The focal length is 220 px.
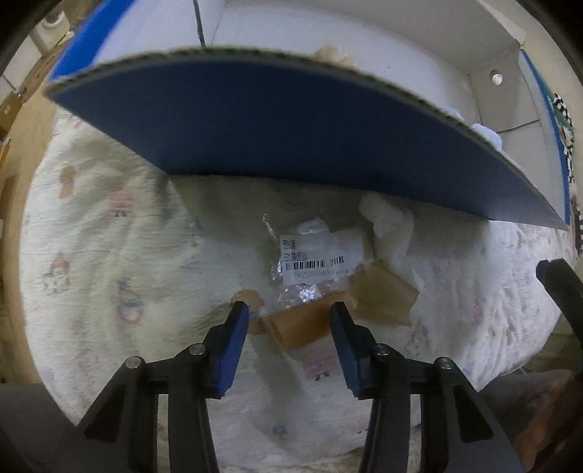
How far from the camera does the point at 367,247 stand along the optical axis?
14.3 centimetres

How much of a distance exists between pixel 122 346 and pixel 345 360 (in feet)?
0.440

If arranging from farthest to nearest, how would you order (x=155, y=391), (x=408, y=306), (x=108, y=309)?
(x=408, y=306) > (x=108, y=309) > (x=155, y=391)

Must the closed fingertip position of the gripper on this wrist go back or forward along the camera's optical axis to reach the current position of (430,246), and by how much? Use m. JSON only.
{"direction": "forward", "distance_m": 0.030}

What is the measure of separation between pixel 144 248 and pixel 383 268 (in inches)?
6.07

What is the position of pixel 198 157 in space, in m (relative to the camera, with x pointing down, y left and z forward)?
(-0.043, 0.043, 0.095)

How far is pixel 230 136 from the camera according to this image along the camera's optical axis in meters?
0.069

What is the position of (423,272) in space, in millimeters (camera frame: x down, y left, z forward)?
(20, -107, 156)

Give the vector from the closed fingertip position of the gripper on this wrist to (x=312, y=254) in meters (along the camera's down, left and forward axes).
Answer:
(-0.031, -0.014, 0.006)

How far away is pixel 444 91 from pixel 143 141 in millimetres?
288

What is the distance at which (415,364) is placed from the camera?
0.065 m

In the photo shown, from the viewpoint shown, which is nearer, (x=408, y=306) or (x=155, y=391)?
(x=155, y=391)

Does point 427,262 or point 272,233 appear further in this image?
point 427,262

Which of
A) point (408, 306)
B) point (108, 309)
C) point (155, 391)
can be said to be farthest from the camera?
point (408, 306)

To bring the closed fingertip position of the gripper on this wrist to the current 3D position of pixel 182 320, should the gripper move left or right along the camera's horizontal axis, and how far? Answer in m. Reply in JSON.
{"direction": "left", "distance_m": 0.063}

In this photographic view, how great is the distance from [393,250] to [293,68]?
131mm

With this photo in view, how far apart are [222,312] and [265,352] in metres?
0.036

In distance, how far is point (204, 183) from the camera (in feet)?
0.423

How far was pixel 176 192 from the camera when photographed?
4.89 inches

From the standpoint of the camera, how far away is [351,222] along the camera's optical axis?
14.5 centimetres

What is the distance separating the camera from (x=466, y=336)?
15.9 centimetres

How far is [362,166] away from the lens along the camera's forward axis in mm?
90

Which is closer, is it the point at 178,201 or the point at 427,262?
the point at 178,201

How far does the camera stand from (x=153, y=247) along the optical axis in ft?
0.386

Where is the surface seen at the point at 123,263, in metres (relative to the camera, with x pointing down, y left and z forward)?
(0.010, 0.105, 0.114)

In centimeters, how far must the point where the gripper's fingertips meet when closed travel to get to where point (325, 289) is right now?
2.6

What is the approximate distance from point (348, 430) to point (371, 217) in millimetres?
159
